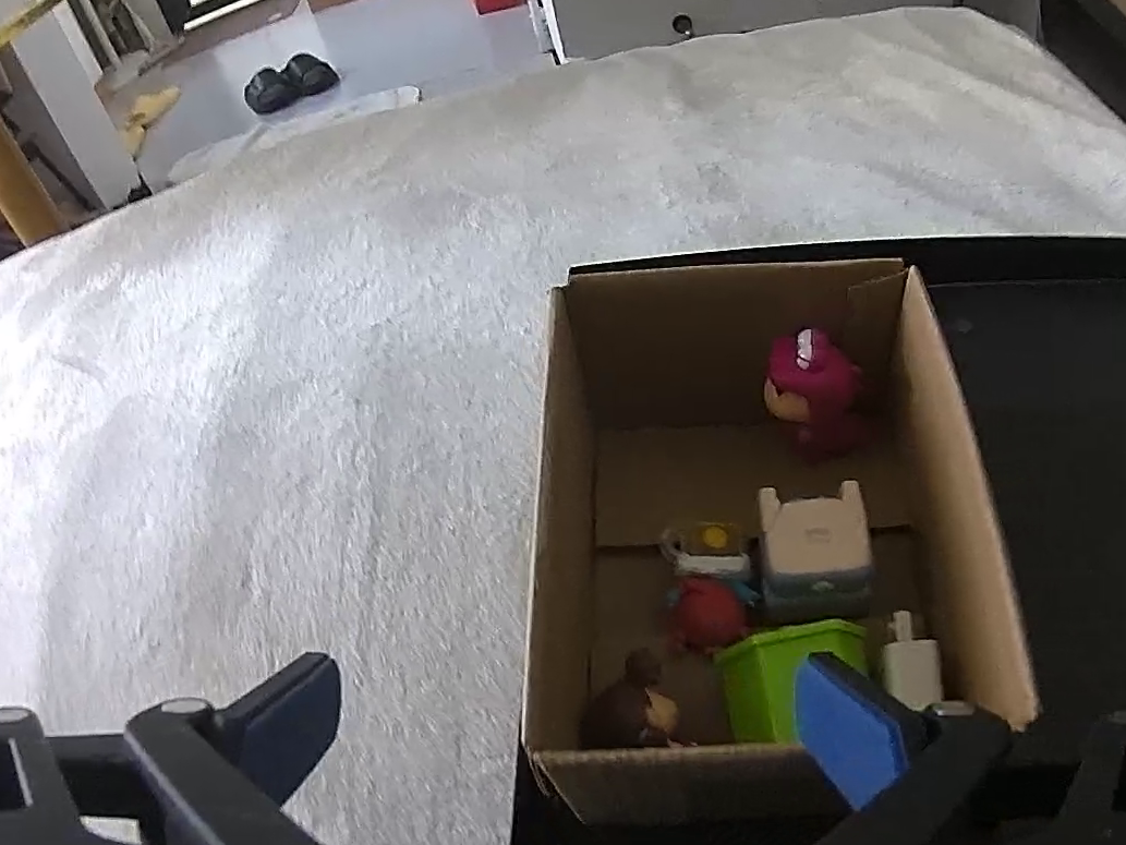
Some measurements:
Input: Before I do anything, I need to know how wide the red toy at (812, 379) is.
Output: Measured across, the red toy at (812, 379) comes to 3.4 cm.
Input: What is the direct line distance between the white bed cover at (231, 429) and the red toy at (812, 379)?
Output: The Euclidean distance from the white bed cover at (231, 429) to the red toy at (812, 379) measures 30.5 cm.
